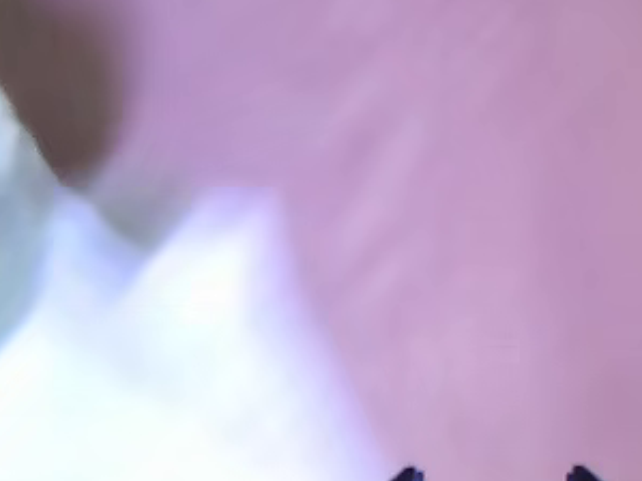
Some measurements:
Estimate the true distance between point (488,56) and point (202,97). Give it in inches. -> Approximately 3.1 inches
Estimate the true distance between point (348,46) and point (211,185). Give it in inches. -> Approximately 2.1 inches
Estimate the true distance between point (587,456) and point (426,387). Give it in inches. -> Approximately 1.7 inches
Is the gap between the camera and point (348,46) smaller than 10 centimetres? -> Nope
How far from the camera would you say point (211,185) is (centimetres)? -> Approximately 21.2 centimetres
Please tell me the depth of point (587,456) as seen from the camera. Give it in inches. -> Approximately 8.6 inches
